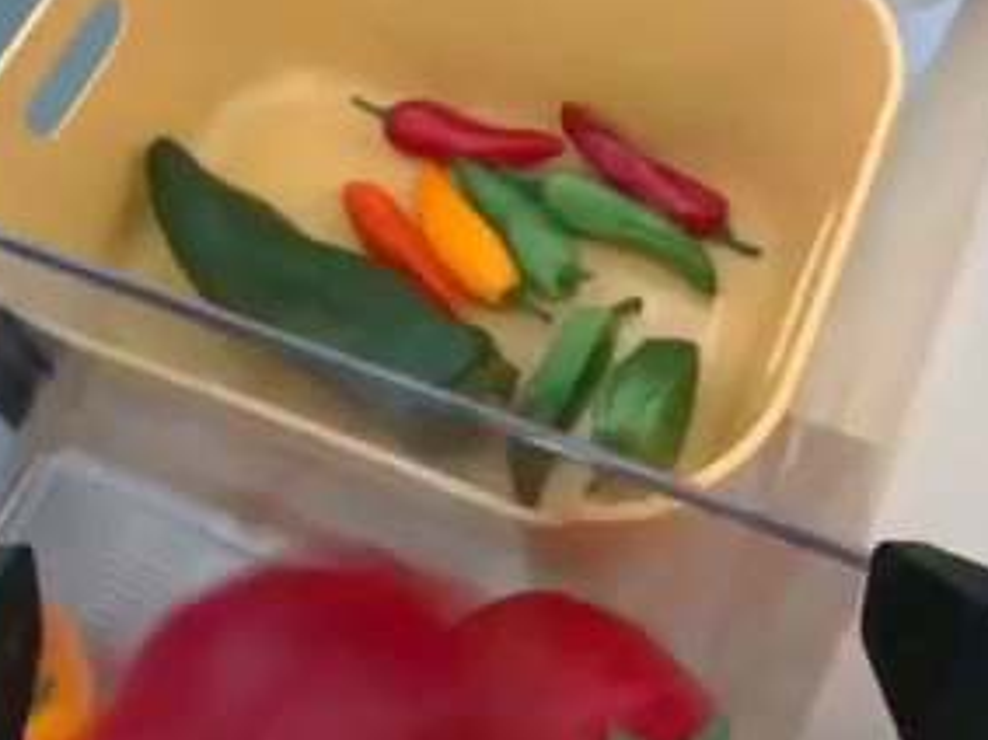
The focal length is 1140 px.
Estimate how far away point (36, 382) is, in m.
0.316
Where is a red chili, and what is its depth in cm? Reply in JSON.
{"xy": [434, 134], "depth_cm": 33.8}
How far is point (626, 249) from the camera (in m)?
0.319
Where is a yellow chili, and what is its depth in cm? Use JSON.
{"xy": [466, 242], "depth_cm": 32.0}
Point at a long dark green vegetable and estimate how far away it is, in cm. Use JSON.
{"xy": [274, 274], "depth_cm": 30.4}
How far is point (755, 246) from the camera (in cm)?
31.4
